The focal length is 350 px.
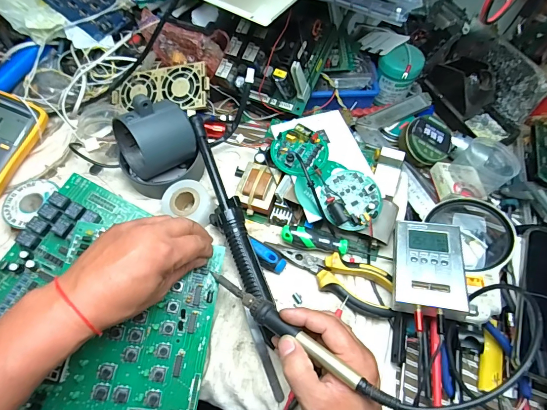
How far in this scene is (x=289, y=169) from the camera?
1.405 feet

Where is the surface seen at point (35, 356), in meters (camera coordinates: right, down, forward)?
(-0.171, 0.109, 0.246)

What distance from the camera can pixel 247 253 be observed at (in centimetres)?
39.4

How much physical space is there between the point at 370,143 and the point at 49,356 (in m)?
0.435

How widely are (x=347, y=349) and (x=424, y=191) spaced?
25.8 cm

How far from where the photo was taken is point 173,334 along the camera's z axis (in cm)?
35.7

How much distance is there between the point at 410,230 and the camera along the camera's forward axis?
40.2 centimetres

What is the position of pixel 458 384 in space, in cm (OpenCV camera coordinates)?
(19.1, 18.5, 36.6)

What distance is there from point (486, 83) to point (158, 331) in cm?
54.2

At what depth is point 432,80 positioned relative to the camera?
55.2 centimetres

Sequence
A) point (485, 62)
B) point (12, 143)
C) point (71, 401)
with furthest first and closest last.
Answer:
point (485, 62) → point (12, 143) → point (71, 401)

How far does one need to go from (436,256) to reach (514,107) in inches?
11.67

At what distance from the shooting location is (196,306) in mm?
370

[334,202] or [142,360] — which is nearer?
[142,360]

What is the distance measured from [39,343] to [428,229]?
384mm

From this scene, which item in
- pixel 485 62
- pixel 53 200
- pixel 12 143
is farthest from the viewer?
pixel 485 62

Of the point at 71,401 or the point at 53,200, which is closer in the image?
the point at 71,401

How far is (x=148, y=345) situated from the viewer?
0.349 m

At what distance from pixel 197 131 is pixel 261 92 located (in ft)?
0.362

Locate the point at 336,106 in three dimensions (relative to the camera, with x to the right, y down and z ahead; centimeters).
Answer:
(9.0, -14.2, 50.5)

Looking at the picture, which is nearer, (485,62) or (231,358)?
(231,358)

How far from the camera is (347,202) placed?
0.413 meters

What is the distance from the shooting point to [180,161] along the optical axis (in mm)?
451
